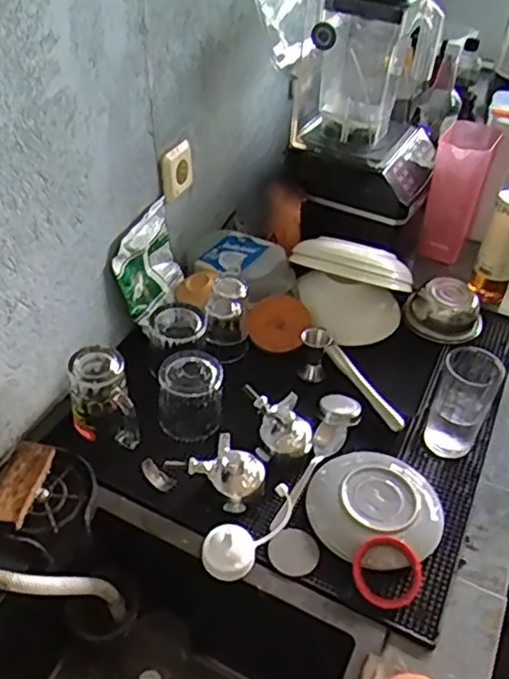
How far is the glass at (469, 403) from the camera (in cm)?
82.7
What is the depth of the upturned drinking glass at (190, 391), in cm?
85.1
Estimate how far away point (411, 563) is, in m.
0.69
